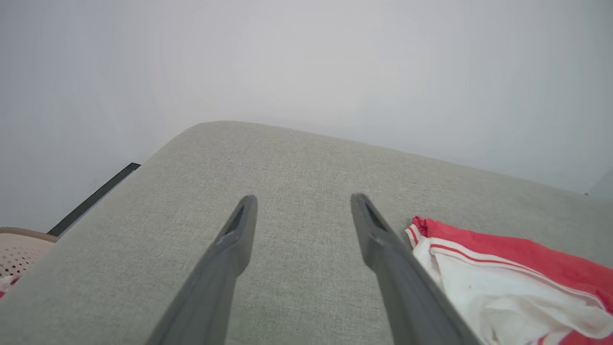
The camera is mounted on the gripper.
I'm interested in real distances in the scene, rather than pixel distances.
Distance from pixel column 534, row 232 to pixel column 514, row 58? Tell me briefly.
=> 373 millimetres
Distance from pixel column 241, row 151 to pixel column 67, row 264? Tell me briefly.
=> 236 millimetres
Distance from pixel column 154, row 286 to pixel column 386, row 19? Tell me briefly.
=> 543 millimetres
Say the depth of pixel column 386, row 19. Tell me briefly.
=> Close to 448 millimetres.
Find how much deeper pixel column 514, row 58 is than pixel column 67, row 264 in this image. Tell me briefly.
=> 245 millimetres.
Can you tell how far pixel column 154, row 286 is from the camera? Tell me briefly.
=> Depth: 196 millimetres.
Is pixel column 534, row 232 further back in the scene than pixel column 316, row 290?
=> yes
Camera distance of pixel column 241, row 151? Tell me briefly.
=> Pixel column 241, row 151 sits about 375 millimetres away.
